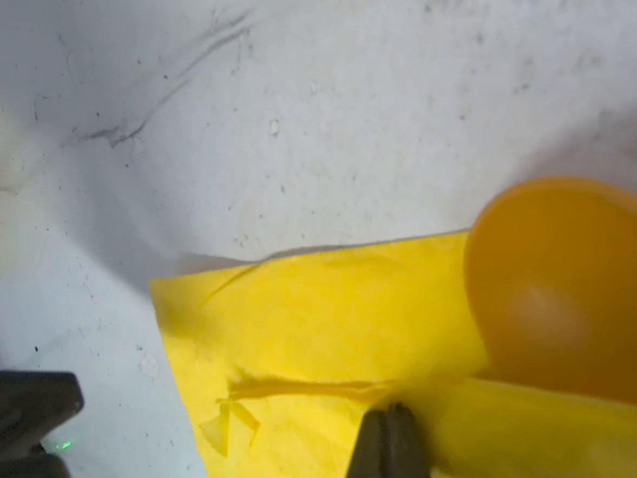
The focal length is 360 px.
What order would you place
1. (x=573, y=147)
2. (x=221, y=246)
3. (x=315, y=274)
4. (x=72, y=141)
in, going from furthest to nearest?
(x=72, y=141)
(x=221, y=246)
(x=315, y=274)
(x=573, y=147)

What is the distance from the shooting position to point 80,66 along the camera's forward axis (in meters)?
0.168

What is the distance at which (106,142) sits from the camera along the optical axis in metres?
0.167

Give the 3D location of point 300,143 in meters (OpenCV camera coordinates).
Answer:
(-0.004, -0.024, 0.098)

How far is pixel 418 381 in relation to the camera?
8.6cm

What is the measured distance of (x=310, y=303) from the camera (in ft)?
0.343

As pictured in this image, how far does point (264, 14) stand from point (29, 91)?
0.170 meters

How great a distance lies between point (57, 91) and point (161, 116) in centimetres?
8.4

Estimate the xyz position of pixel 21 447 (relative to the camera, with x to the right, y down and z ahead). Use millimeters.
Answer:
(-94, 63, 141)

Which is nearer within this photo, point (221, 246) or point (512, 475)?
point (512, 475)

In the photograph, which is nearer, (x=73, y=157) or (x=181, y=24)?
(x=181, y=24)

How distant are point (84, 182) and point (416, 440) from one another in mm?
181

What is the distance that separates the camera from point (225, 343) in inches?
5.34

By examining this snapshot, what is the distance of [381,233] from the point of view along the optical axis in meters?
0.088

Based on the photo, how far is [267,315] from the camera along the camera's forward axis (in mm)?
118

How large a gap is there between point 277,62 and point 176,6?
46 mm

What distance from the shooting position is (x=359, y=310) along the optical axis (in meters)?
0.094

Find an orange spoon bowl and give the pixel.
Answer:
(601, 293)
